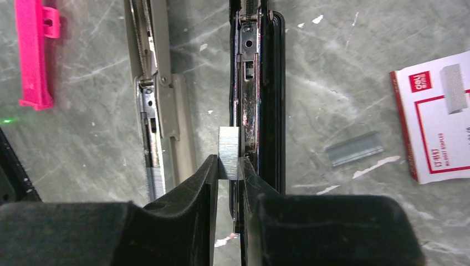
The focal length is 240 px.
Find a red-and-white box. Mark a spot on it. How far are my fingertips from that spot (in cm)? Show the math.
Where the fingertips would meet: at (230, 162), depth: about 14.9 cm
Red-and-white box: at (431, 84), depth: about 13.1 cm
Forward = object depth - fingertip depth = 13.1 - 14.9 = -1.8 cm
Right of the fingertips: about 11.2 cm
Down from the fingertips: about -4.5 cm
Straight-line distance = sqrt(forward^2 + right^2 + down^2) = sqrt((-1.8)^2 + 11.2^2 + (-4.5)^2) = 12.2 cm
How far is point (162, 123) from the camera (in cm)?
16.9
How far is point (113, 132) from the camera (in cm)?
21.8
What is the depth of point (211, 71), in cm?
18.1
